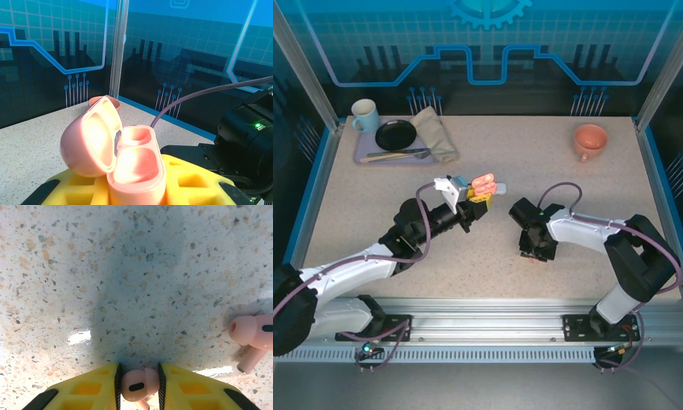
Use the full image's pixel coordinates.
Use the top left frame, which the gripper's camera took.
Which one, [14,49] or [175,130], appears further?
[175,130]

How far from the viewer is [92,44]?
2.304 ft

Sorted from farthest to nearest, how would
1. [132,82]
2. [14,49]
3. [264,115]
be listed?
1. [132,82]
2. [14,49]
3. [264,115]

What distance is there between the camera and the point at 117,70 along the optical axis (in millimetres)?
848

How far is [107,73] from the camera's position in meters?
0.840

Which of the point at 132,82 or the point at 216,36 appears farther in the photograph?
the point at 132,82

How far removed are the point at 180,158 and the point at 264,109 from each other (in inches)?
4.02

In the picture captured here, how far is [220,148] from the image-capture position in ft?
0.662

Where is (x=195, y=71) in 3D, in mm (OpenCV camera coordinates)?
(235, -121, 655)

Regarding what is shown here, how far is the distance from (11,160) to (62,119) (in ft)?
0.713

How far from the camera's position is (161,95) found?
771 millimetres

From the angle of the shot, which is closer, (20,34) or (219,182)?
(219,182)

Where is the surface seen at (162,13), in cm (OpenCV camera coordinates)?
(10.6, -35.9, 66.8)

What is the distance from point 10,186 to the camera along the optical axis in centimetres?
34.7

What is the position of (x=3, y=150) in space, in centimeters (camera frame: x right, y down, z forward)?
(-35.0, 12.8, 43.2)

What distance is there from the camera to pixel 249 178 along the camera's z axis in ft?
0.529

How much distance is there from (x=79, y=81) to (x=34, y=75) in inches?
7.47

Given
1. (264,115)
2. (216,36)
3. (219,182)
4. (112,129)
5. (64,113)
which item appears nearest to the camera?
(219,182)

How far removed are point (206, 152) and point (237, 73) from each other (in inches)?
19.81

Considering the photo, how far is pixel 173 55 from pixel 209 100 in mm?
232

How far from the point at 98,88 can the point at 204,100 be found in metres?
0.491

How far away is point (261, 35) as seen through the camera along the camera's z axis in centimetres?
51.5

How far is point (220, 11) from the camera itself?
55.8 centimetres
